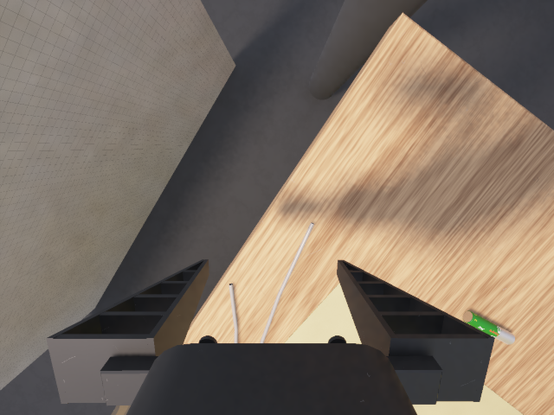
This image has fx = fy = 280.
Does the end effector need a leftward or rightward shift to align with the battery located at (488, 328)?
Confirmed: right.
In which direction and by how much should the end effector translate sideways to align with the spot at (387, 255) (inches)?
3.7 in right to line up with the spot at (387, 255).
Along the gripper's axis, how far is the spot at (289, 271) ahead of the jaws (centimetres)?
Roughly 7.9 cm.
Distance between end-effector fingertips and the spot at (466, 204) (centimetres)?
17.5 cm in a straight line.
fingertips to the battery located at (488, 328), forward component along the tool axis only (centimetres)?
Roughly 6.7 cm.
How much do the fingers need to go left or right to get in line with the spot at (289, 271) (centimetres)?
Just about 1.3 cm right.
